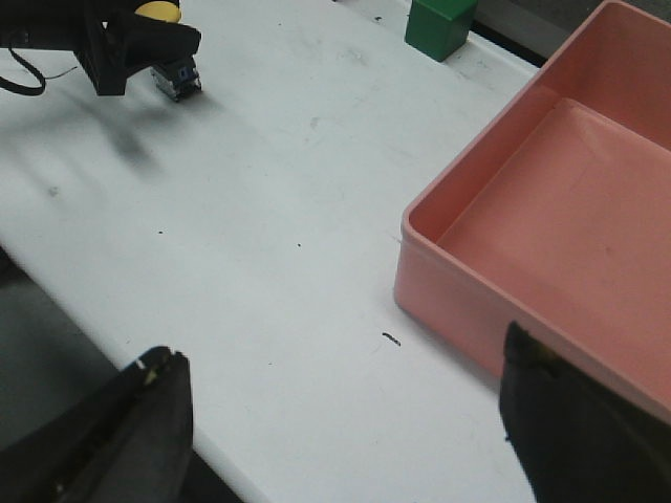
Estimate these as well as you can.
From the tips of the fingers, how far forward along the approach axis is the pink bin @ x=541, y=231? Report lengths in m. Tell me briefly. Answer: 0.300 m in the pointing direction.
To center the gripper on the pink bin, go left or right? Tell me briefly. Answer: Right, as far as I can tell.
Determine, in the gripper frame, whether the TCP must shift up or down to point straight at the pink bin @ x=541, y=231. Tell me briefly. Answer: Move the gripper down.
